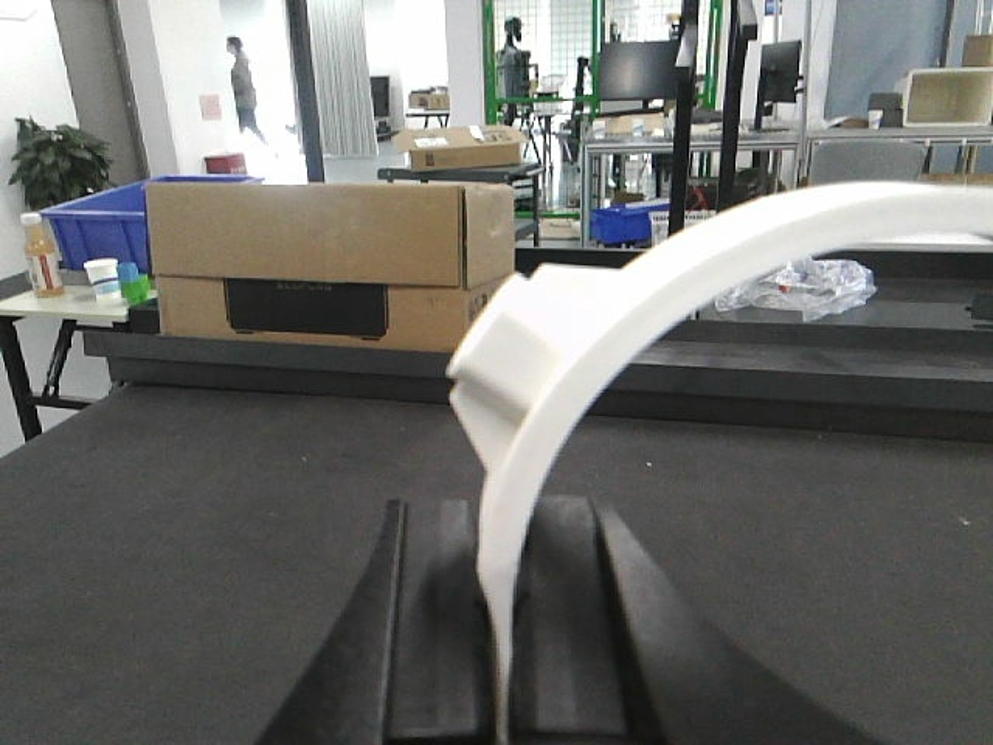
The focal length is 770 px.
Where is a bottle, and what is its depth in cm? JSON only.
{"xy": [39, 249], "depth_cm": 167.9}
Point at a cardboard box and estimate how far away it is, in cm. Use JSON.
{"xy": [349, 264], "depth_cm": 99.9}
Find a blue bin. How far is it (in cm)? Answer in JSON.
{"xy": [104, 224], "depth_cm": 167.2}
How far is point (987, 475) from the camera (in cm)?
79.5
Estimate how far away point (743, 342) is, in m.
1.132
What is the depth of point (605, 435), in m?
0.916
